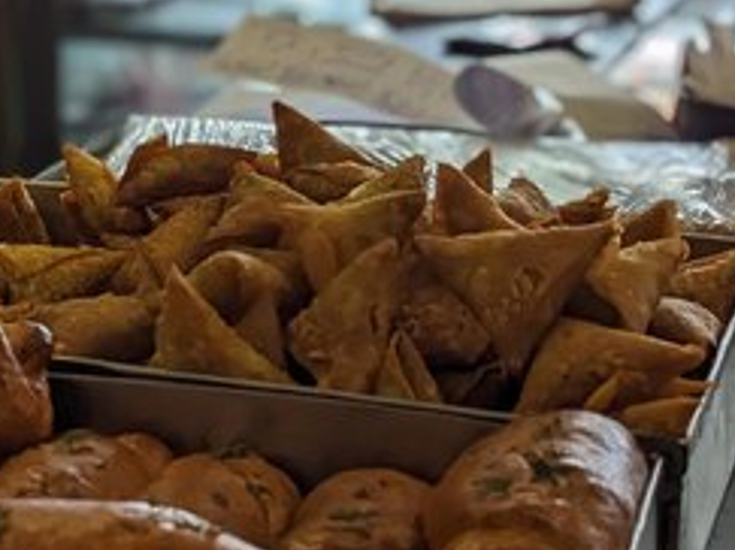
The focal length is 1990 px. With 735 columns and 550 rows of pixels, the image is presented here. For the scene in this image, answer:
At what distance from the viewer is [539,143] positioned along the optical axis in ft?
5.89

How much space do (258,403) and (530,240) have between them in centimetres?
19

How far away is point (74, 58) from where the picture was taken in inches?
187

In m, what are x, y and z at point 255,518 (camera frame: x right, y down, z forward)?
(-0.05, 0.11, 0.93)

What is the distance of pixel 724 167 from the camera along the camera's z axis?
5.31 ft

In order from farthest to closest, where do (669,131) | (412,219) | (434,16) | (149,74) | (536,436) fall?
1. (149,74)
2. (434,16)
3. (669,131)
4. (412,219)
5. (536,436)

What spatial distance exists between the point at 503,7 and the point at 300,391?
208cm

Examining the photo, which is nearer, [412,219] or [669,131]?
[412,219]

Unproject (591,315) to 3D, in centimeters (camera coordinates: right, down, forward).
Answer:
(12, 2, 112)

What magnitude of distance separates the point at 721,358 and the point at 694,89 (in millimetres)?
849

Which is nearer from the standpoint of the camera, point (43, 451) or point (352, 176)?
point (43, 451)

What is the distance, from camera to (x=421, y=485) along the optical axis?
38.2 inches

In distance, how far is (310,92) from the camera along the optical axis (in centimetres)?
208

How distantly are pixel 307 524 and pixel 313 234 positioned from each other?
23cm

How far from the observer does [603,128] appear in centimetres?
202

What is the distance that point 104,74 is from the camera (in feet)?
15.8

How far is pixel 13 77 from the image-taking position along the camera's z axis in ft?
15.9

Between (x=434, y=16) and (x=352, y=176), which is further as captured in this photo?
(x=434, y=16)

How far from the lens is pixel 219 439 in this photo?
1017 millimetres

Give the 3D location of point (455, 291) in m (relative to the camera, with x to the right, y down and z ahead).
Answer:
(0.05, 0.01, 1.09)

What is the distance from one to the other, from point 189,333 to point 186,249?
0.43 ft

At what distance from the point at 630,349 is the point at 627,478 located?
14 centimetres

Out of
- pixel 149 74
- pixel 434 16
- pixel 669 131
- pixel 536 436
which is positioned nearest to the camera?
pixel 536 436
